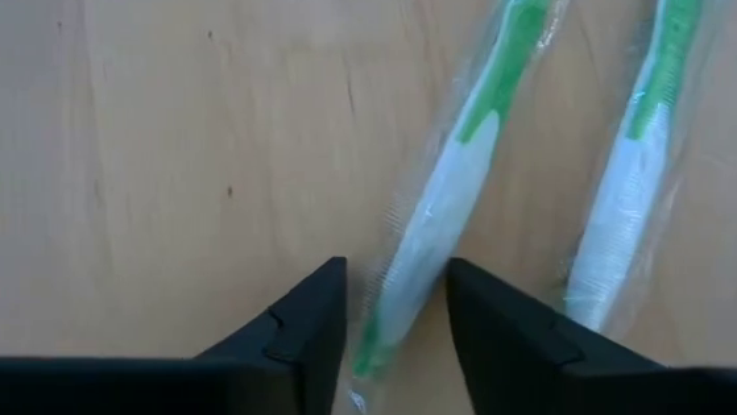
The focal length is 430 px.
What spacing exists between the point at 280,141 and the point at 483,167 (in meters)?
0.054

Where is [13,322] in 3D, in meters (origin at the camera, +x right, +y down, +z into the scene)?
(-0.098, 0.032, 0.114)

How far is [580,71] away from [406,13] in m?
0.049

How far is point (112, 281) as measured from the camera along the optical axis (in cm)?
11.4

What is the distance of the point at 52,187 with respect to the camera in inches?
4.64

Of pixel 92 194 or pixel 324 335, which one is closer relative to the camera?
pixel 324 335

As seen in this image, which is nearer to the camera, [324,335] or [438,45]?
[324,335]

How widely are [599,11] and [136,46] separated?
12.9 cm

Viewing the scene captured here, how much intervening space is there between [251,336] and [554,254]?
3.00 inches

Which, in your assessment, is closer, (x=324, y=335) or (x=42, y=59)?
(x=324, y=335)

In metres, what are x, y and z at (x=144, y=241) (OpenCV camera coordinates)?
(-0.062, 0.009, 0.115)

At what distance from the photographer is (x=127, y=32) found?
12.2cm

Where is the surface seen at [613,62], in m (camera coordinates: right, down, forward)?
(0.063, -0.037, 0.111)

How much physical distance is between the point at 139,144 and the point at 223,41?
38 millimetres

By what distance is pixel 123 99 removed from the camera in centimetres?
12.0

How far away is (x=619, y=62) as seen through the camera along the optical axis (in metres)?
0.110

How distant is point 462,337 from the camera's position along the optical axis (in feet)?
0.309

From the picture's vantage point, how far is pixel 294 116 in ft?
0.383

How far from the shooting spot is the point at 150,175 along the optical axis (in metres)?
0.117

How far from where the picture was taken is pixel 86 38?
0.402ft

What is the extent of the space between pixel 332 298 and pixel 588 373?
4.4 centimetres
